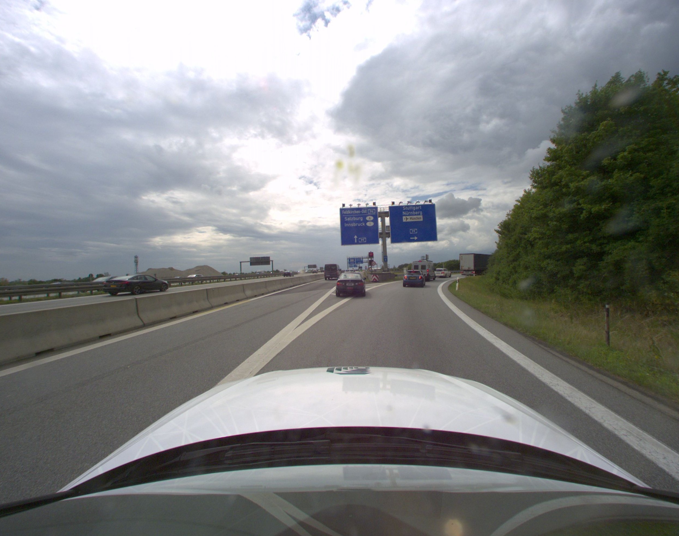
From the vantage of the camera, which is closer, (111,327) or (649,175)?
(111,327)

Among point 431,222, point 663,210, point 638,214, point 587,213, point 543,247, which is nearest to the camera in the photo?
point 663,210

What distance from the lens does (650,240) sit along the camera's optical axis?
25.5ft

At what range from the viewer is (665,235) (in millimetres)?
7641

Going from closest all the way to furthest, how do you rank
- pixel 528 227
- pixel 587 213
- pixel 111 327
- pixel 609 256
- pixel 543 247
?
1. pixel 111 327
2. pixel 609 256
3. pixel 587 213
4. pixel 543 247
5. pixel 528 227

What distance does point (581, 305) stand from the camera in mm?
9349

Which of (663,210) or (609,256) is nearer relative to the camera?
(663,210)

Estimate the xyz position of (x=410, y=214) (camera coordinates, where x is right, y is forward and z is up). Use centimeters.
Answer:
(1061, 3912, 788)

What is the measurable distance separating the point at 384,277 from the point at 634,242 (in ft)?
78.6

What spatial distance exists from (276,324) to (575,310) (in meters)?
10.5

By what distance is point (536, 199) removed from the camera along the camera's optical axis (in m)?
12.2

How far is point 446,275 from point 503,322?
35496 millimetres

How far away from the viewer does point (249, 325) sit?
292 inches

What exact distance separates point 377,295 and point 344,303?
13.8ft

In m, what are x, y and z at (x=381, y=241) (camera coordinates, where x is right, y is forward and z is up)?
(6.70, 41.26, 4.14)

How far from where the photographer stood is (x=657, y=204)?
757cm

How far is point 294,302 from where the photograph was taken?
1257cm

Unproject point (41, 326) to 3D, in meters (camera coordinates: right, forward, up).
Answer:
(-5.83, 5.27, -1.13)

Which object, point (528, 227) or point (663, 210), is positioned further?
point (528, 227)

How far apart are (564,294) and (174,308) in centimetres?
1370

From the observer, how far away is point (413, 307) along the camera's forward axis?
10.3 m

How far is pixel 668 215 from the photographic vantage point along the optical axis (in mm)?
7807

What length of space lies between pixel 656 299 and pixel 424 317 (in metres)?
6.24
